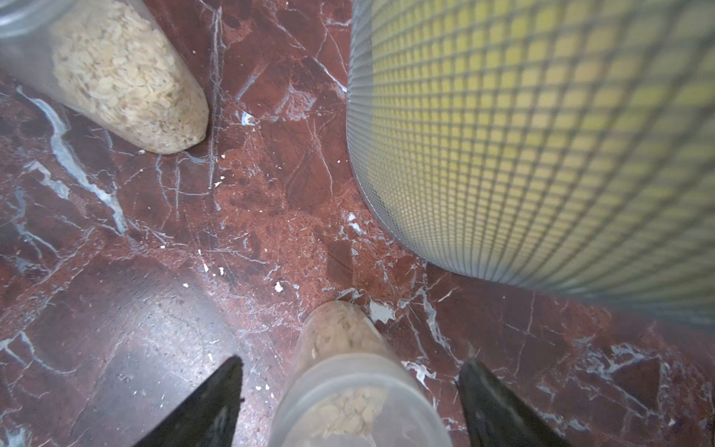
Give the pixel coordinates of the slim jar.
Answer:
(341, 341)

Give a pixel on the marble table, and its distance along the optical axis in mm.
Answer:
(271, 173), 194 mm

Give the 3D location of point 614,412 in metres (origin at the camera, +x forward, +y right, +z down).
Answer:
(0.200, 0.212, 0.139)

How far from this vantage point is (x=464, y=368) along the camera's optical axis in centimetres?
9.1

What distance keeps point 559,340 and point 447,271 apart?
4.16 inches

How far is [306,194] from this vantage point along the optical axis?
19.5 cm

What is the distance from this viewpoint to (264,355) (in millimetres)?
180

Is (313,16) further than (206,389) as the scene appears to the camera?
Yes

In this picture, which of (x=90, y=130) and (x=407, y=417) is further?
(x=90, y=130)

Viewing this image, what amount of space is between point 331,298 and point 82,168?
20.1 centimetres

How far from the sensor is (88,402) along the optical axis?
0.17 meters

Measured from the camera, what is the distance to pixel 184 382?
173 millimetres

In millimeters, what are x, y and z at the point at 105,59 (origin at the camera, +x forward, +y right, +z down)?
(131, -127, -81)

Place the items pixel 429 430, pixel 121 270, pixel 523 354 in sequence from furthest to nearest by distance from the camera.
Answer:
1. pixel 523 354
2. pixel 121 270
3. pixel 429 430

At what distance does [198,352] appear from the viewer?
176 mm

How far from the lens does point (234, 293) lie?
0.598ft

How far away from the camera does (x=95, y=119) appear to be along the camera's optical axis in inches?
5.60

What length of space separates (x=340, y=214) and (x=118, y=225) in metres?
0.16

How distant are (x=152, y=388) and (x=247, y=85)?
0.22 m
